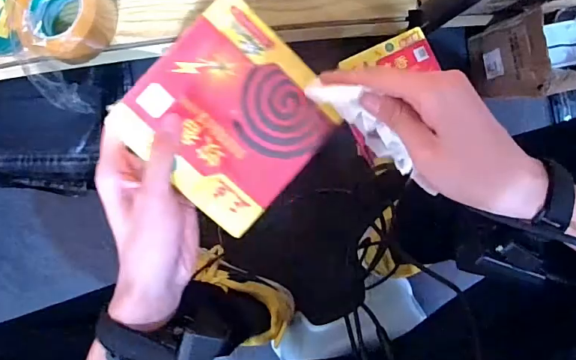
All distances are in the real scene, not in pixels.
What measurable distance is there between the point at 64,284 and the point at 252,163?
0.61 m

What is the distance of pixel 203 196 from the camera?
0.33m

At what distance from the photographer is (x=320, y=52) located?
0.66 metres

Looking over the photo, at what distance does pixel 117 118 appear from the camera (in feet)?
1.01

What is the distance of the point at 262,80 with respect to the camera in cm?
33.6

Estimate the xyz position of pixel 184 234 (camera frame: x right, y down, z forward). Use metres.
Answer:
(-0.075, 0.041, 0.332)

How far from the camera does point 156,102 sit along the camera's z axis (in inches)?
12.30

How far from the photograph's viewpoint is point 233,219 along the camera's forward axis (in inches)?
13.60

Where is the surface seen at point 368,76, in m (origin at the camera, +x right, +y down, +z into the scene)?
(0.055, -0.069, 0.305)

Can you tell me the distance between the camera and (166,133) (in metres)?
0.31

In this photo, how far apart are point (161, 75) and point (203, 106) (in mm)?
39

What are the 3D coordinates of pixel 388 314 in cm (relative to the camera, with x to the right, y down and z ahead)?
(15.4, 20.9, 67.9)

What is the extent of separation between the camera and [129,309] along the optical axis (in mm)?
304

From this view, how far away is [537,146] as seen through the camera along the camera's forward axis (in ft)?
1.65
